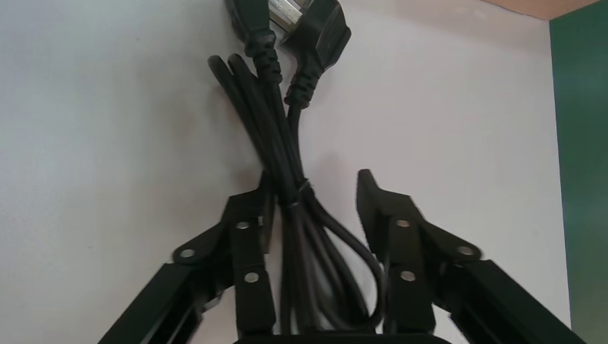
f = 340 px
(1) how far the spot at (18, 278) from the spot at (38, 68)
(A) 15 cm
(B) 63 cm
(C) 31 cm
(D) 8 cm
Solution: D
(2) Determine the distance from the spot at (94, 58) to the spot at (193, 161).
(A) 11 cm
(B) 3 cm
(C) 2 cm
(D) 6 cm
Solution: D
(3) Does the spot at (94, 58) lie beyond 21 cm of the camera?
(A) Yes
(B) No
Solution: B
(4) How far is the spot at (121, 264) located from the spot at (42, 242)?
(A) 3 cm
(B) 5 cm
Solution: A
(5) Please tell me the depth of the spot at (193, 161) as seen from the camera.
(A) 6 cm
(B) 9 cm
(C) 15 cm
(D) 23 cm
Solution: C
(6) What's the z-distance of the spot at (18, 278) from the camera?
(A) 12 cm
(B) 24 cm
Solution: A
(7) Along the viewing direction, how far away is the spot at (42, 242)?
(A) 6 cm
(B) 48 cm
(C) 24 cm
(D) 12 cm
Solution: D
(8) what is distance of the spot at (38, 68) to the camera
(A) 12 cm
(B) 20 cm
Solution: A
